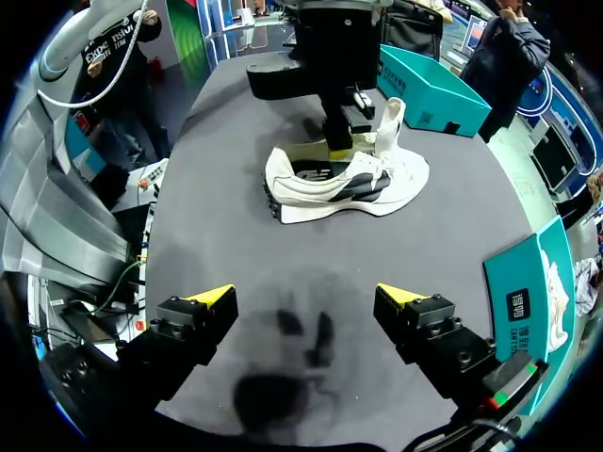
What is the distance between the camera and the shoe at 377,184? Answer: About 27.1 cm.
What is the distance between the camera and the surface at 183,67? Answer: About 253.7 cm.
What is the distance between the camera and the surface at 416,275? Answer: About 27.0 cm.
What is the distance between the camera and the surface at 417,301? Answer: About 7.3 cm.
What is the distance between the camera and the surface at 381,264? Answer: About 28.0 cm.
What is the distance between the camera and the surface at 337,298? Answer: About 25.8 cm.
